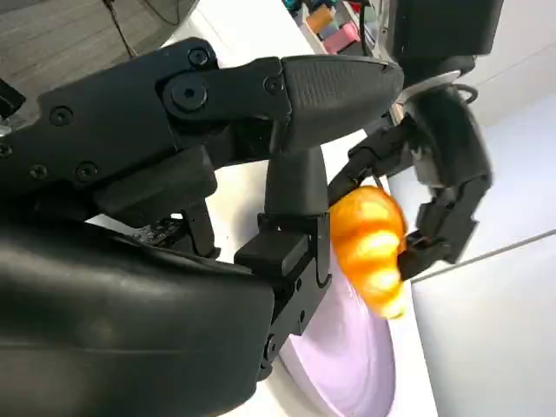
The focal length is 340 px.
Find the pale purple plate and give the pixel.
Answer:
(347, 366)

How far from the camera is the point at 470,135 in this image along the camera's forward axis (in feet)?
0.705

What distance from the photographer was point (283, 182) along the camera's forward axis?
12.2 centimetres

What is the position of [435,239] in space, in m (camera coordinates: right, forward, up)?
(0.110, 0.236, -0.023)

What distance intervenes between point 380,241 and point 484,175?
3.13 inches

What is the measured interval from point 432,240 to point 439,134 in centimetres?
7.3

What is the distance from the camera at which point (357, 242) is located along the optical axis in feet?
0.803

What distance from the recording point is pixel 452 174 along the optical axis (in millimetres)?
219

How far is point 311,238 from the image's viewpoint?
11.5 centimetres

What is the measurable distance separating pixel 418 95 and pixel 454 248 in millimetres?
110

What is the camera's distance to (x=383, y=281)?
0.797 feet

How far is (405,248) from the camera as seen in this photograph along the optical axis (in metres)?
0.250

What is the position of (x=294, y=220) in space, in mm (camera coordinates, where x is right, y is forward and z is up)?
(6, 120, -5)

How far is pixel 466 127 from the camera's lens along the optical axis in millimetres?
215

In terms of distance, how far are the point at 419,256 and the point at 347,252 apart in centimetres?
5.0
